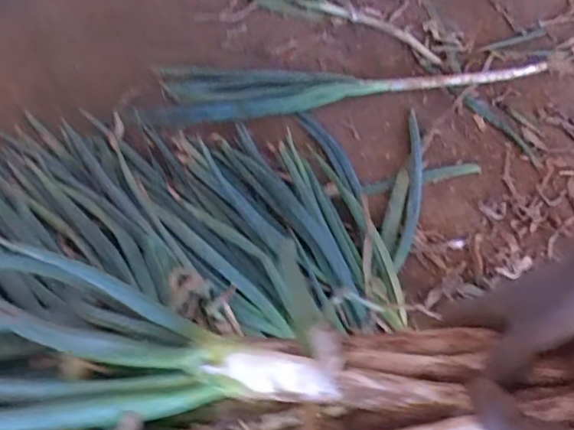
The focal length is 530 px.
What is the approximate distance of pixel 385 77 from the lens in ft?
3.578

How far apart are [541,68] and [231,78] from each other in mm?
636

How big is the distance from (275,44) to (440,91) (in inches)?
14.39

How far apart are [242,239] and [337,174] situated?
0.242 metres

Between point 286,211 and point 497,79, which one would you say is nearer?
point 286,211

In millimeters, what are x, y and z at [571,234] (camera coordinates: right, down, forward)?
(494, 34, 919)

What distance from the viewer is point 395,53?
3.708 feet

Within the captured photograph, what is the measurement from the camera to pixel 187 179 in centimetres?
91.6

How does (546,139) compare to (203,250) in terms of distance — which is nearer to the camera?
(203,250)

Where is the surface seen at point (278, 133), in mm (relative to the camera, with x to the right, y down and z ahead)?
(-15, -154, 1002)

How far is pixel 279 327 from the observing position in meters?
0.749

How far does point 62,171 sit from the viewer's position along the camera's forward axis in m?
0.881

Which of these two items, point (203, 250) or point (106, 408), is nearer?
point (106, 408)

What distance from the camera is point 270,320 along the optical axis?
75.0 cm

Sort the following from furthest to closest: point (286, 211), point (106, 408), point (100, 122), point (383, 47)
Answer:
point (383, 47)
point (100, 122)
point (286, 211)
point (106, 408)

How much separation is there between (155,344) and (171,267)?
0.268 m

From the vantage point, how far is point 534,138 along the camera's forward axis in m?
1.030

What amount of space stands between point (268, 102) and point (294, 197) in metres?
0.235

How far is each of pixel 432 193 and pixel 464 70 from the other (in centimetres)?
32.9

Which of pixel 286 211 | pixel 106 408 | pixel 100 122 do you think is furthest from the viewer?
pixel 100 122

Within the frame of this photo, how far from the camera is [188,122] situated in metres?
1.028

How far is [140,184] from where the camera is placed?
910 mm

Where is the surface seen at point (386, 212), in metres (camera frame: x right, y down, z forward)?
(0.178, -0.005, 0.952)
